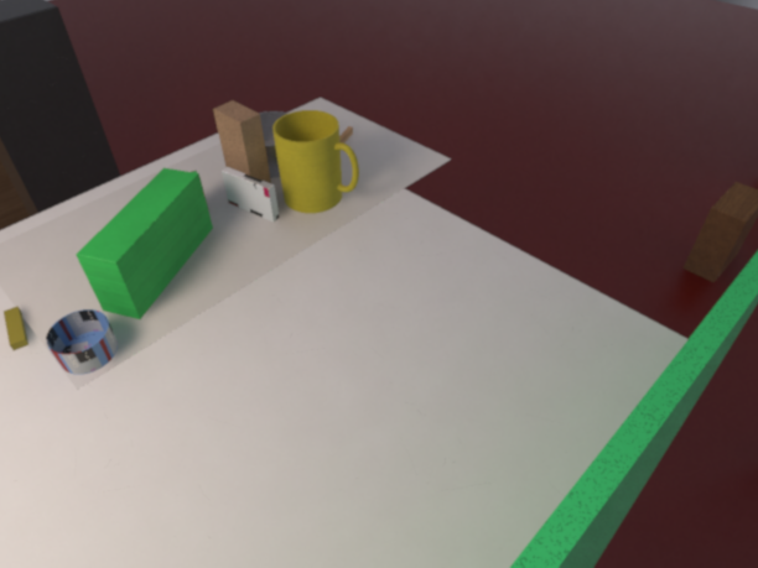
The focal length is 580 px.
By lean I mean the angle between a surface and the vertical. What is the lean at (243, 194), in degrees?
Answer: 0 degrees
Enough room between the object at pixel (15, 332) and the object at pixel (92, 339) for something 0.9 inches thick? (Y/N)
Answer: Y
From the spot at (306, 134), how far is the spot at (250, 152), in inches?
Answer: 3.8 inches
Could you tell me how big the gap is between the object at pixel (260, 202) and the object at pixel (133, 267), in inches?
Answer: 2.3 inches
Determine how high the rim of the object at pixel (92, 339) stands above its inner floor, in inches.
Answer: 1.4 inches
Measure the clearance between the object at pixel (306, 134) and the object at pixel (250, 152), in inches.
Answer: 0.6 inches
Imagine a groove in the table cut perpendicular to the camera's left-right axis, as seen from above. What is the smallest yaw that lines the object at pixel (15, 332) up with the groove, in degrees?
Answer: 31 degrees
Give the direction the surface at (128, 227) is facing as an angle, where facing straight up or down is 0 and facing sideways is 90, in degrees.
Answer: 0 degrees
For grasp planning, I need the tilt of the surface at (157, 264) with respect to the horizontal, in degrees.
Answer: 90 degrees
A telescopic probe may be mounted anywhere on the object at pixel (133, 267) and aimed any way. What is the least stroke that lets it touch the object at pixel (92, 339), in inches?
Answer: 1.1 inches
